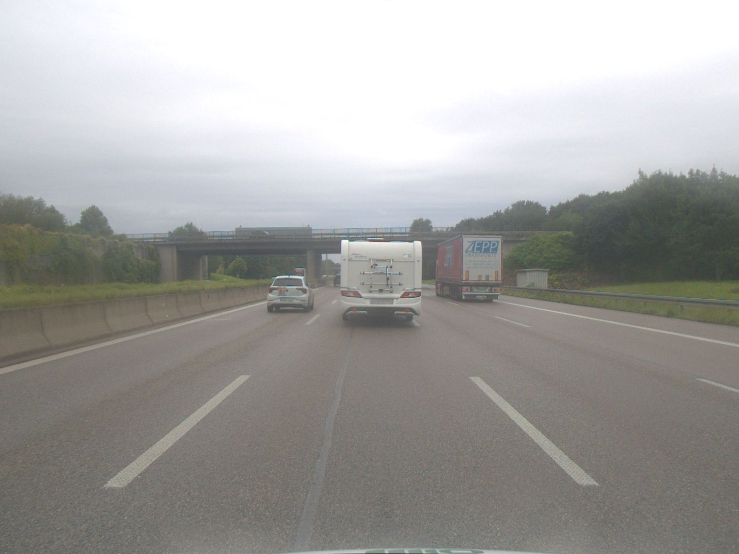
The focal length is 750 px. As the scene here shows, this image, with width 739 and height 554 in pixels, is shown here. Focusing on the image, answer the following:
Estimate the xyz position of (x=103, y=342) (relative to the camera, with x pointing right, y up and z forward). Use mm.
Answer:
(-5841, -1371, 16509)

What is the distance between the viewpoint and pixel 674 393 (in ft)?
32.9

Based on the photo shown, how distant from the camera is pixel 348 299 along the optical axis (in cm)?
2103

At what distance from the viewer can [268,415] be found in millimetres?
8201

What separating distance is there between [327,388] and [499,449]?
152 inches

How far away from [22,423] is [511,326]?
1817 centimetres

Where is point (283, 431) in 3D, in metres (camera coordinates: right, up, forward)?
(-0.85, -1.46, 7.39)

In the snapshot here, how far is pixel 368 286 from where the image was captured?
832 inches

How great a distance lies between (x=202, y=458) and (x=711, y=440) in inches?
187

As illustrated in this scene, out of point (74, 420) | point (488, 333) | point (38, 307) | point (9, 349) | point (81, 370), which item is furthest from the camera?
point (488, 333)

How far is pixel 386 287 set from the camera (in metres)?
21.2

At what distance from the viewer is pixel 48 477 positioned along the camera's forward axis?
5.71 meters

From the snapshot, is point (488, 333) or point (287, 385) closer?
point (287, 385)

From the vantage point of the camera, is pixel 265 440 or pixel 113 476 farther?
pixel 265 440

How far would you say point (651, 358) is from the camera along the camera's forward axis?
1393 centimetres

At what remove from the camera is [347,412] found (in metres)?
8.37

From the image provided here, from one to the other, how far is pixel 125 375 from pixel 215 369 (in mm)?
1448

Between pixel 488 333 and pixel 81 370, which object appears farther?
pixel 488 333

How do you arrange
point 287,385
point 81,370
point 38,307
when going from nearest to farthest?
1. point 287,385
2. point 81,370
3. point 38,307

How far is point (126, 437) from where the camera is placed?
6.99m

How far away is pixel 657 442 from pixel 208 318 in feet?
67.1

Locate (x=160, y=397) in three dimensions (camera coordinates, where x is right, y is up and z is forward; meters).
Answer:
(-2.57, -1.42, 9.25)

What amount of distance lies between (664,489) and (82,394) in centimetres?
703
